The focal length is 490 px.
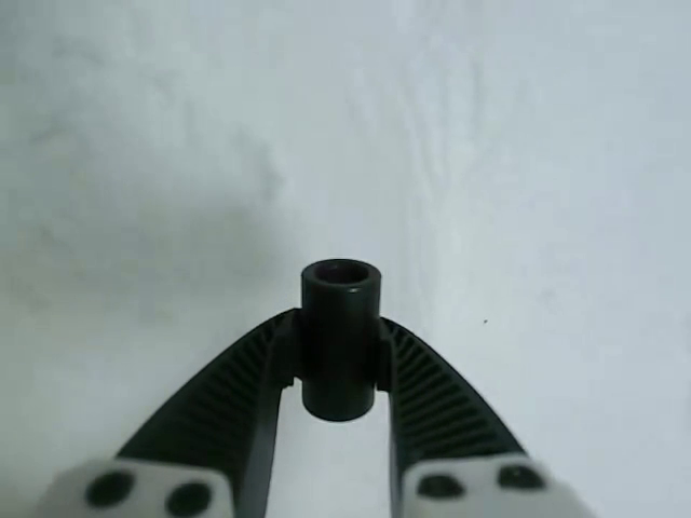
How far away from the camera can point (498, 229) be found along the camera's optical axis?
0.562 feet

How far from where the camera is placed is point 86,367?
0.534 ft

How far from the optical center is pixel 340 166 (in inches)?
6.49

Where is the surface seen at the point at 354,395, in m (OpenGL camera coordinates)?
(0.000, -0.035, -0.124)

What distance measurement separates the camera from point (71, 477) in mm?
73

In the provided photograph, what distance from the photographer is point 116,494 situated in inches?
2.76

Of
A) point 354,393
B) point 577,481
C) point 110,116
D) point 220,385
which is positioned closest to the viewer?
point 220,385

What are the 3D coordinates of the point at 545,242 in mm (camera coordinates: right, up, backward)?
(67, 6, -173)

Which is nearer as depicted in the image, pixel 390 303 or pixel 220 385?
pixel 220 385

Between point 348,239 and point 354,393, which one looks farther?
point 348,239

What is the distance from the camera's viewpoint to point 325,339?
118 millimetres

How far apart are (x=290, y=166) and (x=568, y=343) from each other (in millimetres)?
118

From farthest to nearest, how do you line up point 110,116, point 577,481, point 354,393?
point 577,481, point 110,116, point 354,393

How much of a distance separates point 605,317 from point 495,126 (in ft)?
0.263

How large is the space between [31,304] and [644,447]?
0.731ft

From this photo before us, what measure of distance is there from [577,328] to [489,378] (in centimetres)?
3.7

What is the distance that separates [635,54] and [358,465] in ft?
0.571

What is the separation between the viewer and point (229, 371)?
104mm

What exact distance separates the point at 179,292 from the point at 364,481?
93 millimetres

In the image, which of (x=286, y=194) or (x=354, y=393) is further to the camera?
(x=286, y=194)

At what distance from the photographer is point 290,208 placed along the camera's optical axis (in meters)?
0.164

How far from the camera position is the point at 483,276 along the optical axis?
0.566 feet

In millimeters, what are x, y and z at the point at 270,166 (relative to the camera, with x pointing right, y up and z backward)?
(-29, 31, -163)
